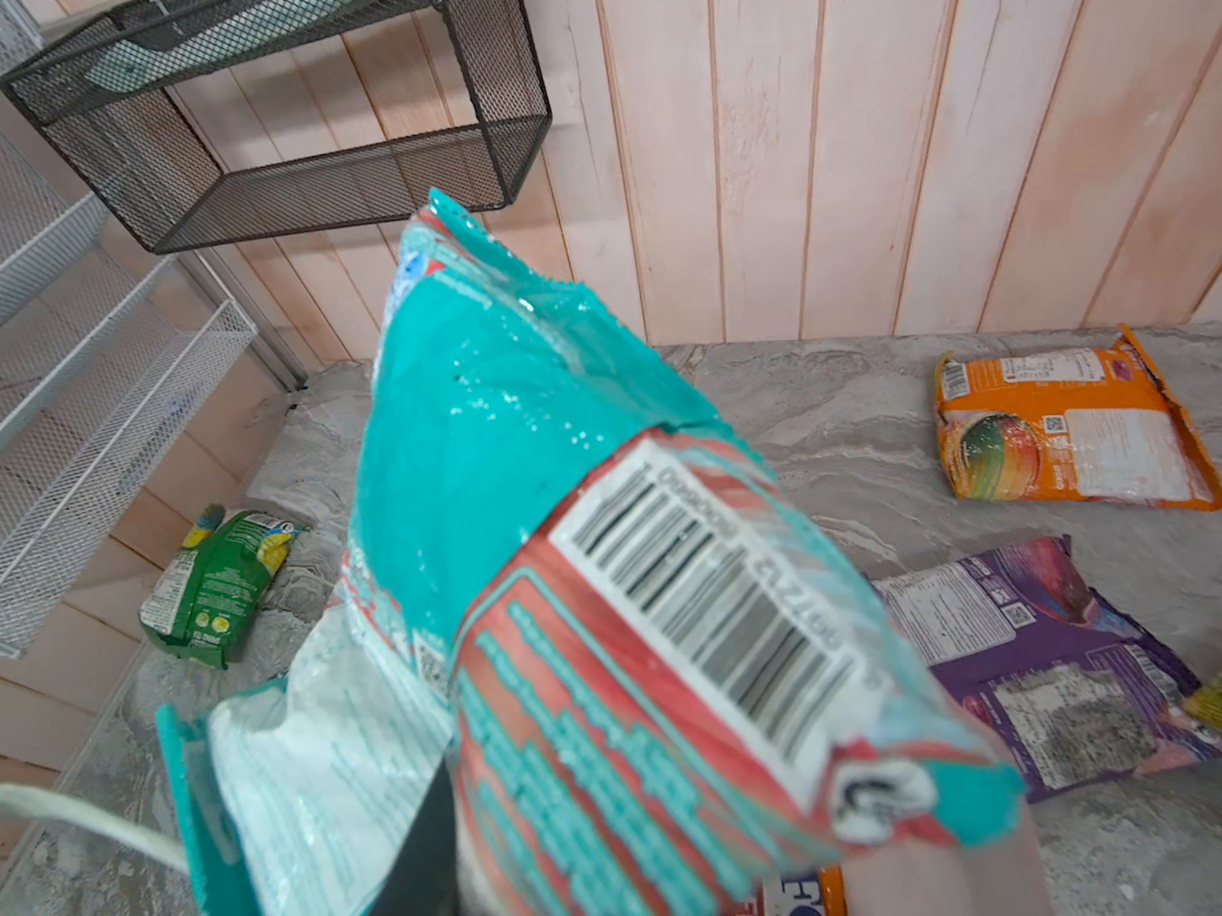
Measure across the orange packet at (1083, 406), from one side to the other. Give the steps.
Physical span: about 10.6 cm
Opposite edges: (1079, 499), (1086, 348)
Span in pixels = sqrt((1086 - 1079)^2 + (499 - 348)^2) = 151 px
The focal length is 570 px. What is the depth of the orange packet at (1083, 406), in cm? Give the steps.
Depth = focal length * physical span / span in pixels = 570 * 10.6 / 151 = 40.0 cm
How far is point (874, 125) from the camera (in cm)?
40.7
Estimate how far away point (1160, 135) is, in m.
0.37
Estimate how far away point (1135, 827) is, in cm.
29.4
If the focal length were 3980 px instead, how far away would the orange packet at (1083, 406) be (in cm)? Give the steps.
Depth = focal length * physical span / span in pixels = 3980 * 10.6 / 151 = 279.4 cm
